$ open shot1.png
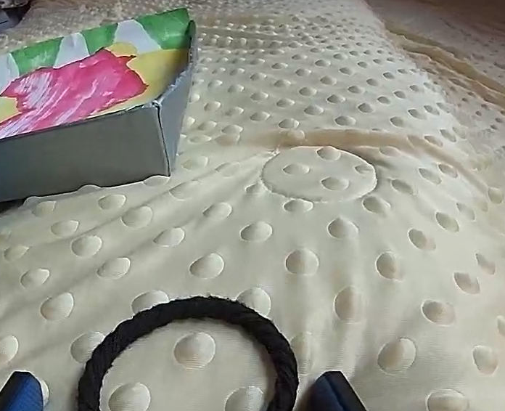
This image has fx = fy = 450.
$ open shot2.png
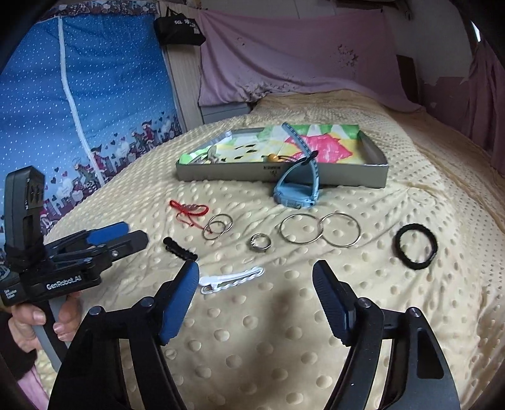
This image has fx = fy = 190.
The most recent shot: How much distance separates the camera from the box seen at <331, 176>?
9.4 in
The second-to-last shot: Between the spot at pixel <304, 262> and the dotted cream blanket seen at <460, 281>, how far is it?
2.2 in
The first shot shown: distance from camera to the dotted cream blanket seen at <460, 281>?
5.5 in
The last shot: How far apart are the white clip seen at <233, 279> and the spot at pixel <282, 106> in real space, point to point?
45.1 in
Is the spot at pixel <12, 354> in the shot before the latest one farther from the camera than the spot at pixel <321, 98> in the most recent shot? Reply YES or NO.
NO
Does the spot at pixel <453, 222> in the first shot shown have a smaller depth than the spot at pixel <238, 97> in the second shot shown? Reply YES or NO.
YES
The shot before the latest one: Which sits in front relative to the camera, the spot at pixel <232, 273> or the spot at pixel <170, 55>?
the spot at pixel <232, 273>
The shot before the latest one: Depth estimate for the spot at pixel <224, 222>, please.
6.3 in
